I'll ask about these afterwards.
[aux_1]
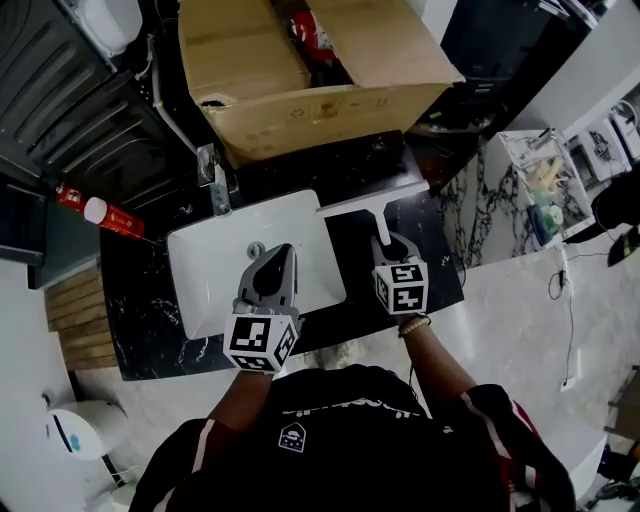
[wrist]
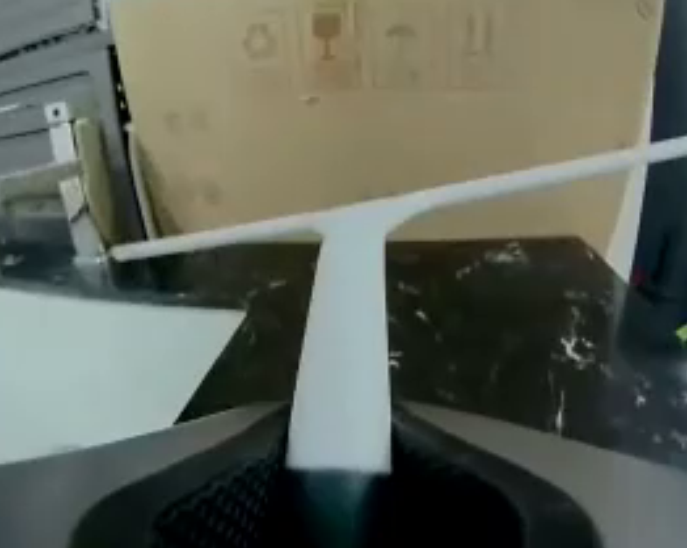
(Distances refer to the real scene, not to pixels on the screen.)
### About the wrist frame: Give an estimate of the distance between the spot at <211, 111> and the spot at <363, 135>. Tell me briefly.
5.8 in or so.

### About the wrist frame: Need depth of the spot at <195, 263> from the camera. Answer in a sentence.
Its depth is about 14.0 in.

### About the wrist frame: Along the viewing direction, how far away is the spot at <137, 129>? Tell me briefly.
Close to 14.9 in.

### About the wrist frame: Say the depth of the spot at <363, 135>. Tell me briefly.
12.9 in.

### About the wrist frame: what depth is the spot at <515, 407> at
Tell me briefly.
About 7.8 in from the camera.

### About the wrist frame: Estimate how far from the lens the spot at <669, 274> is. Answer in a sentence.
I'd estimate 26.2 in.

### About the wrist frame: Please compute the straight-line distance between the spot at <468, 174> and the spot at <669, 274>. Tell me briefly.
roughly 25.5 in

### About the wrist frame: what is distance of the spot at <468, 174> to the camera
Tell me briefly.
Approximately 13.1 in.

